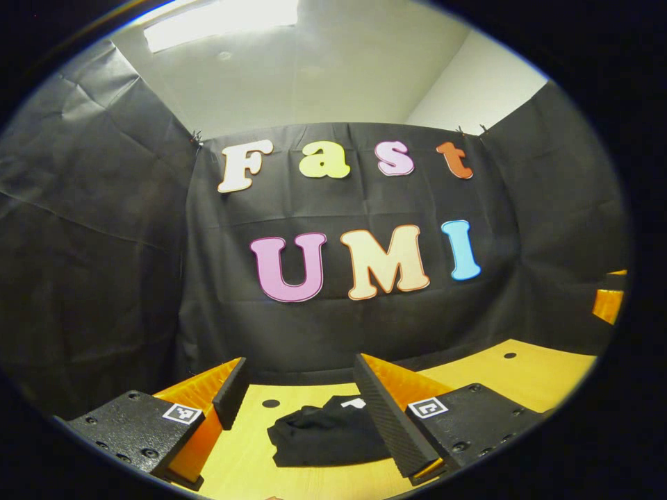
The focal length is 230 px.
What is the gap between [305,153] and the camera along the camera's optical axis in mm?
916

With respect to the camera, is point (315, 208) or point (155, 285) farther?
point (315, 208)

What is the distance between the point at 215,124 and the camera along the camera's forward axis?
5.343 feet

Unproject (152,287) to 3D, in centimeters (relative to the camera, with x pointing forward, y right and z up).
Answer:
(53.1, -58.6, -14.4)

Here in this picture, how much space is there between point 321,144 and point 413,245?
66.1cm

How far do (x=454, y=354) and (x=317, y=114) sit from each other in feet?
7.757

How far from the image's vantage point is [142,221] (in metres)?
0.509

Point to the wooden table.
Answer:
(520,378)

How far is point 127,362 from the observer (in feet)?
1.018

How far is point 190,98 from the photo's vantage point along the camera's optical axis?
1.173 m

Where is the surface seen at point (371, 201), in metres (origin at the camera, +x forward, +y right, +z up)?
(0.867, 0.158, 0.224)

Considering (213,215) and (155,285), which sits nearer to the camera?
(155,285)

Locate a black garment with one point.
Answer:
(325, 434)

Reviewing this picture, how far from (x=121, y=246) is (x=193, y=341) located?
0.514m

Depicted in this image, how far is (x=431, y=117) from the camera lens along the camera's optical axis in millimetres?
1526

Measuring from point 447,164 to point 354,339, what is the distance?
1.000 meters

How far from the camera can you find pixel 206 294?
0.765 m

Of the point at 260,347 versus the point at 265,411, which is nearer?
the point at 265,411

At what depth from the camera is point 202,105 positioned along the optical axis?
1320mm
